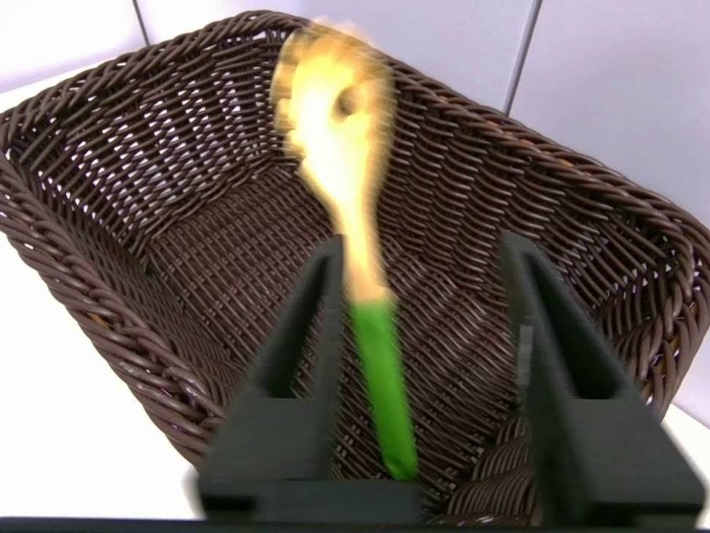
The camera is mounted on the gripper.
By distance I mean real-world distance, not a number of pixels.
How long would a straight line from the spot at (164, 456) to the spot at (350, 390) be? 9.4 cm
How far back from the lens is the spot at (506, 54)? 22.1 cm
Is the camera more than 50 cm away from the spot at (350, 390)? No
Going by depth from the camera, is the spot at (660, 384) the nearer one relative to the spot at (702, 434)? Yes
Checking: how far is the spot at (197, 401) from my camera right now? 14.1 cm
distance from the spot at (197, 401) to the spot at (506, 54)? 19.8 cm
Are the camera and the spot at (202, 109) separated by more than 41 cm? No
